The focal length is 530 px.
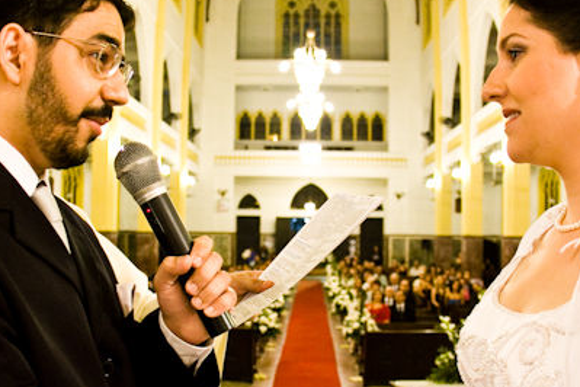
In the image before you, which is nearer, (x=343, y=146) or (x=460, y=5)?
(x=460, y=5)

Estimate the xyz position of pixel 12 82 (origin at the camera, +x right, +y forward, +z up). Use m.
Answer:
(-0.64, 1.23, 0.25)

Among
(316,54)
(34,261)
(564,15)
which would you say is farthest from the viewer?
(316,54)

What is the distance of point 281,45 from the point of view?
79.2 feet

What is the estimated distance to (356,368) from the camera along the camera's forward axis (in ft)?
26.9

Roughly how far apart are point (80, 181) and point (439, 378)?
418 inches

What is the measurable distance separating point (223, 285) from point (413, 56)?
23.4 metres

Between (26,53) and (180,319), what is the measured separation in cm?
77

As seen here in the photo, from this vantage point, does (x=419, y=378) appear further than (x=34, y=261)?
Yes

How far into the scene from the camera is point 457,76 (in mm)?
18494

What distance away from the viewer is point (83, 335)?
1.14 meters

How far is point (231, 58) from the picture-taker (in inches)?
904

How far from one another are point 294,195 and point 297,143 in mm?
2296

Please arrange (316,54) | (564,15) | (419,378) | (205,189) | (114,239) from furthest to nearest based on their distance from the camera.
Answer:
(205,189)
(316,54)
(114,239)
(419,378)
(564,15)

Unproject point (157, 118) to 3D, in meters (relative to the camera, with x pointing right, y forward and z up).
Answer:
(-3.43, 13.87, 1.92)

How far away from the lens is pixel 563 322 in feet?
3.94

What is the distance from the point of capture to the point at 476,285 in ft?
37.6

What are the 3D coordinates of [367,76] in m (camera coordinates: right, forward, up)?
(3.32, 23.36, 5.03)

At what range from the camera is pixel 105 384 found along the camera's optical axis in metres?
1.17

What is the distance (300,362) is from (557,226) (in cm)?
752

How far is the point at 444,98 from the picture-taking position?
18128mm

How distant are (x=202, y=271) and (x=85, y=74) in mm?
544
